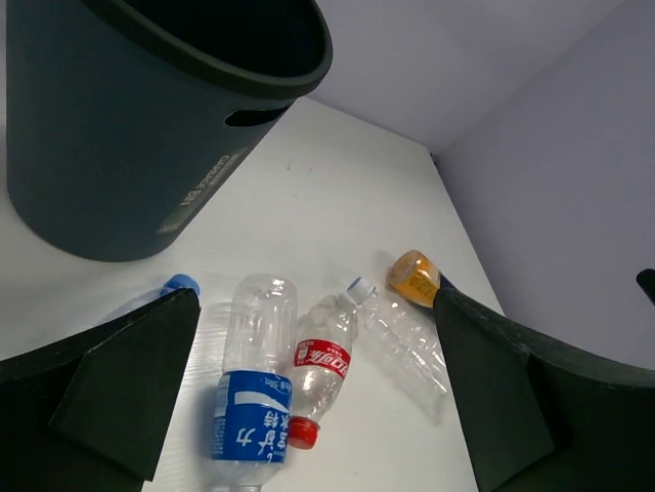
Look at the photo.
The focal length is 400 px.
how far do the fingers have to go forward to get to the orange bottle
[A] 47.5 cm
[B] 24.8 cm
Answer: B
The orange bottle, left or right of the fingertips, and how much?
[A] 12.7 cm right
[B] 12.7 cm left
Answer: A
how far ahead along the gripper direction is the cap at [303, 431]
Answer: 1.8 cm
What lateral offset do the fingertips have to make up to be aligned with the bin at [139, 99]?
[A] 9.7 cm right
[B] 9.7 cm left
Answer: B
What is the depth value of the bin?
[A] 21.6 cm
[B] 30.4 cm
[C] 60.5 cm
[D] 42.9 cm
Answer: A
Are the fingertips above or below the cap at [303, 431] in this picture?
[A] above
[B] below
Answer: A
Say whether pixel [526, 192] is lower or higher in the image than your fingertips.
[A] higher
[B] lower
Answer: A
